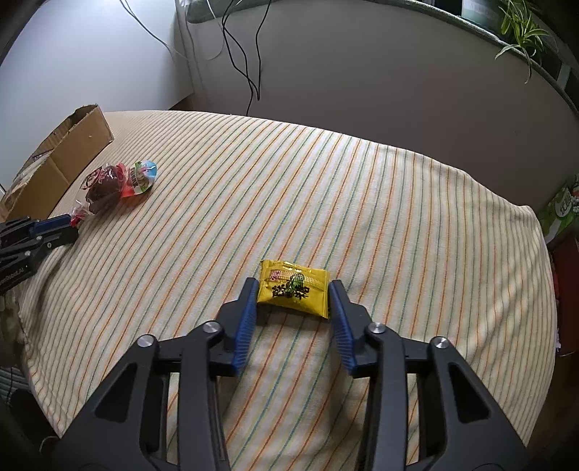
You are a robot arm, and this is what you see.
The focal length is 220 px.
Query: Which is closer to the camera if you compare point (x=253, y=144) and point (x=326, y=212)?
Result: point (x=326, y=212)
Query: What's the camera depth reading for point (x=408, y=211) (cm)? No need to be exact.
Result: 15
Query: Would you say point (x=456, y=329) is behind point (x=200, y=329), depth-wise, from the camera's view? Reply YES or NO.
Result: YES
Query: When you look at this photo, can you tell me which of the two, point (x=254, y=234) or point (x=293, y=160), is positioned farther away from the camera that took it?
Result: point (x=293, y=160)
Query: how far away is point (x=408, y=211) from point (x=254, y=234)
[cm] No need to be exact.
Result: 11
